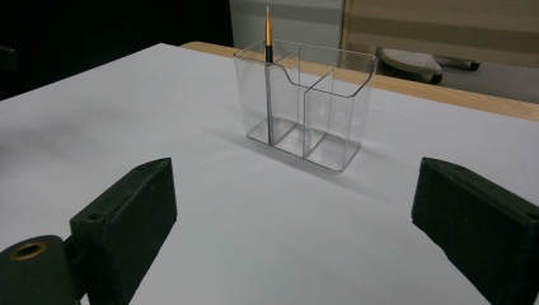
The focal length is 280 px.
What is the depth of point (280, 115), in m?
0.278
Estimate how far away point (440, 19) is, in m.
1.156
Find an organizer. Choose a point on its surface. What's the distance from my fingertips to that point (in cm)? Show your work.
Where the fingertips would meet: at (290, 168), depth ≈ 11.2 cm
Organizer: at (305, 92), depth ≈ 23.4 cm
Ahead = object depth - fingertip depth = 23.4 - 11.2 = 12.2 cm
Right of the fingertips ≈ 2.2 cm
Down from the fingertips ≈ -5.7 cm
Distance = √(ahead² + right² + down²) = √(12.2² + 2.2² + (-5.7)²) = 13.6 cm
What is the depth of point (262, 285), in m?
0.192
